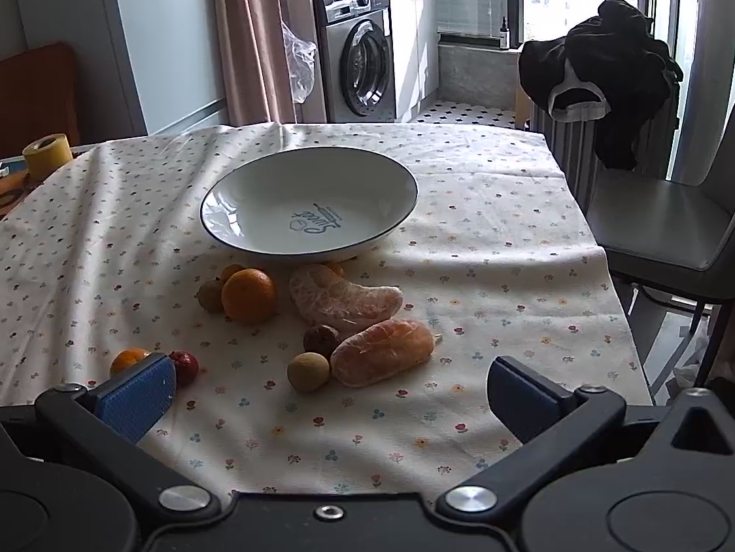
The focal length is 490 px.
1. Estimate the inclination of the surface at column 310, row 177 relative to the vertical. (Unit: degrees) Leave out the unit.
55
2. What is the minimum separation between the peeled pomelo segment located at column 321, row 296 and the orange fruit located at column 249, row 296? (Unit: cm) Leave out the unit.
1.3
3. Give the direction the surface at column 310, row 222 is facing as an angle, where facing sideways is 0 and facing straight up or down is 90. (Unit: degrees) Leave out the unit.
90
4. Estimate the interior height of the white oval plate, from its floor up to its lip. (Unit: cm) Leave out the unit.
3.3
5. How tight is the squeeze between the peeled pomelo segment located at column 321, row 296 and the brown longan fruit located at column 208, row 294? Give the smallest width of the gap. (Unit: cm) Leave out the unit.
5.7
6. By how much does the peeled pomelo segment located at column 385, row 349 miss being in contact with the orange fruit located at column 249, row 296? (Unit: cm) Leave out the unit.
7.0
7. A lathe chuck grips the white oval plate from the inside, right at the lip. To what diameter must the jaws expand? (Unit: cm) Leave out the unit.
19.5
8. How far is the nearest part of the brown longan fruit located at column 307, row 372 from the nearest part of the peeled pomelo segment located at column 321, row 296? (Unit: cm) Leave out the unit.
3.4
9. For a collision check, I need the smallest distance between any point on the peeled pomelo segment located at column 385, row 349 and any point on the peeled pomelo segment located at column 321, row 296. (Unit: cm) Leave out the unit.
1.2
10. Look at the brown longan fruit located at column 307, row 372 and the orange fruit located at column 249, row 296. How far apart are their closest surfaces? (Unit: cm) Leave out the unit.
5.8
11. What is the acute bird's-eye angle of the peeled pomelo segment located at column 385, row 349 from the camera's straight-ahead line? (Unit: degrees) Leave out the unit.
63
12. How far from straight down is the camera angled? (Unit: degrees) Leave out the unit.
51
